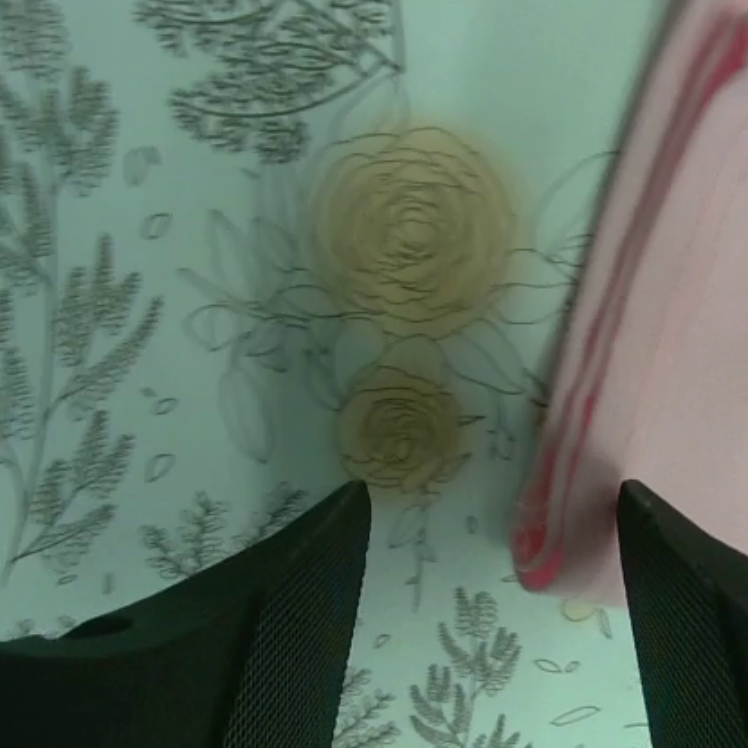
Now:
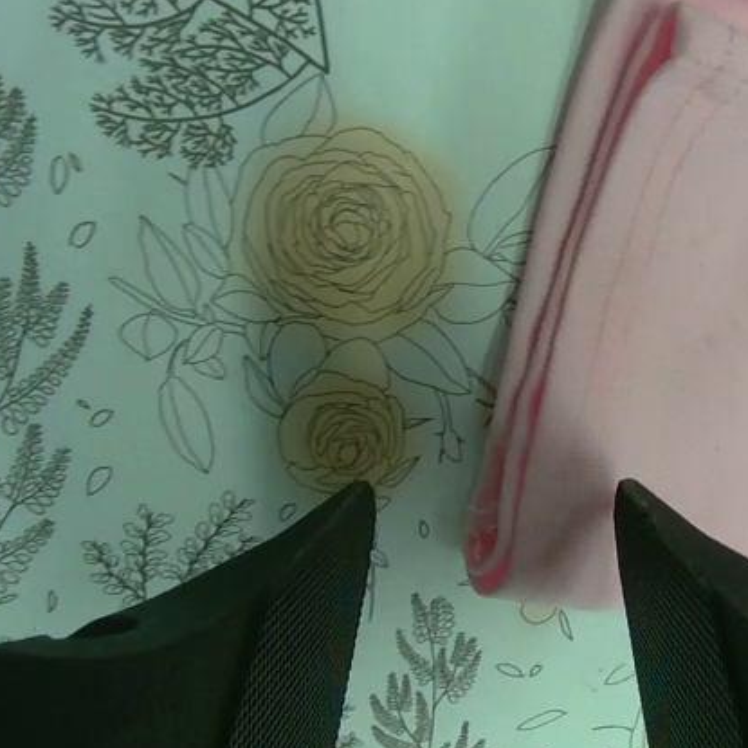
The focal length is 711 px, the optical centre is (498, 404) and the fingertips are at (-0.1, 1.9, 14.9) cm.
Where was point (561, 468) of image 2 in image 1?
[610, 471]
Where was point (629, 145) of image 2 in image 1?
[695, 153]
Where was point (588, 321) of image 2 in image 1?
[645, 326]
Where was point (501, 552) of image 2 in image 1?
[548, 550]
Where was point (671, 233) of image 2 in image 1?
[730, 241]
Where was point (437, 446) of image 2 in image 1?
[488, 443]
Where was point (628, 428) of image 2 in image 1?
[677, 432]
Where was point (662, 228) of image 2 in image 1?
[722, 235]
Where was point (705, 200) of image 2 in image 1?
out of view
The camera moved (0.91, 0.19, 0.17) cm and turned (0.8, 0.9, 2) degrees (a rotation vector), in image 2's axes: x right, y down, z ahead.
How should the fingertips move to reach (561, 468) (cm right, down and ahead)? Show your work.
Same point in image 1: (610, 471)
Lens distortion: small
Corrected for the turn = (610, 471) rotated by (-0.8, -0.9, -2) degrees = (601, 477)
Parallax in x = 601 − 561 = 40 px
Pixels from centre = 601 − 498 = 103 px
Depth = (focal length × move right − pixels from centre × move ahead) ÷ parallax = (711 × 0.91 − 103 × 0.17) ÷ 40 = (647.01 − 17.51) ÷ 40 = 629.5 ÷ 40 = 15.7 cm
Right of the camera = (x − centre x) × depth ÷ focal length = (561 − 498) × 15.7 ÷ 711 = 1.4 cm
Down from the camera = (y − centre y) × depth ÷ focal length = (468 − 404) × 15.7 ÷ 711 = 1.4 cm
From the fingertips = (right, down, depth) − fingertips = (1.4, 1.4, 15.7) − (-0.1, 1.9, 14.9) = (1.5, -0.5, 0.8) cm
Between the fingers? maybe
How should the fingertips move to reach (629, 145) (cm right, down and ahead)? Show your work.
Same point in image 1: (695, 153)
Lens distortion: small
Corrected for the turn = (695, 153) rotated by (-0.8, -0.9, -2) degrees = (673, 159)
Parallax in x = 673 − 629 = 44 px
Pixels from centre = 673 − 498 = 175 px
Depth = (focal length × move right − pixels from centre × move ahead) ÷ parallax = (711 × 0.91 − 175 × 0.17) ÷ 44 = (647.01 − 29.75) ÷ 44 = 617.26 ÷ 44 = 14.0 cm
Right of the camera = (x − centre x) × depth ÷ focal length = (629 − 498) × 14.0 ÷ 711 = 2.6 cm
Down from the camera = (y − centre y) × depth ÷ focal length = (145 − 404) × 14.0 ÷ 711 = -5.1 cm
From the fingertips = (right, down, depth) − fingertips = (2.6, -5.1, 14.0) − (-0.1, 1.9, 14.9) = (2.7, -7.0, -0.9) cm
Between the fingers? no
